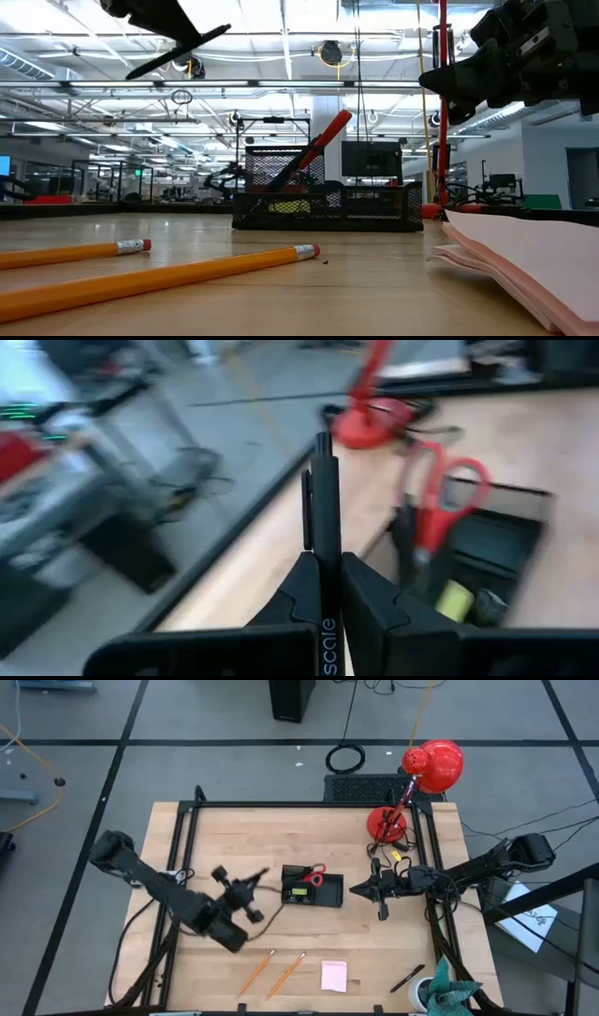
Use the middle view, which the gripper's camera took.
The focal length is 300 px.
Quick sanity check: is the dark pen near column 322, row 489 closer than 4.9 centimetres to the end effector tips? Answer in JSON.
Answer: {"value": true}
